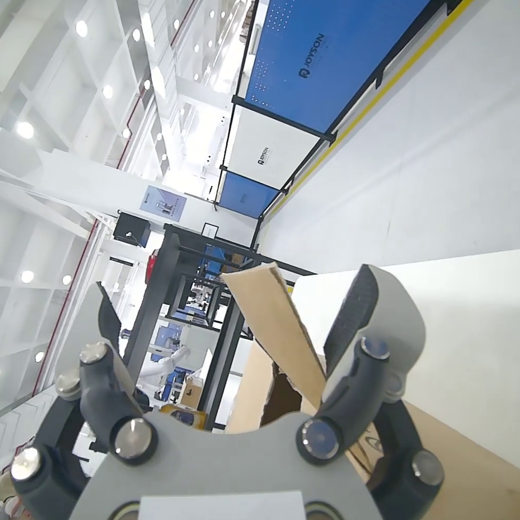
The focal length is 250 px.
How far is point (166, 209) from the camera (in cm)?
363.8
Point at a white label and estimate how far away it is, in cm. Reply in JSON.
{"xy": [261, 510], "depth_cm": 4.7}
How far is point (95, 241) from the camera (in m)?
4.934
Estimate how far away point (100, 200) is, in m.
3.571
